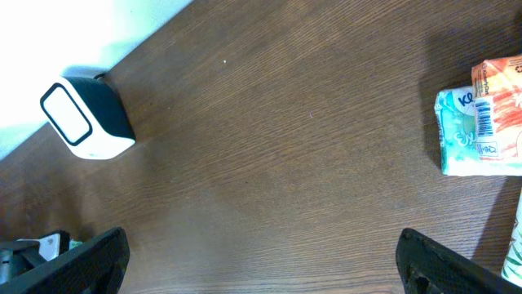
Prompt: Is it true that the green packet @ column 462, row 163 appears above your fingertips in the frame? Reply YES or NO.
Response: YES

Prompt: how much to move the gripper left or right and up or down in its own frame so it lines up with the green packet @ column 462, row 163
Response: 0.171 m to the right / 0.034 m down

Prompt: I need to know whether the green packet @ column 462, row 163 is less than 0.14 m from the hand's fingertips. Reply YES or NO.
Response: NO

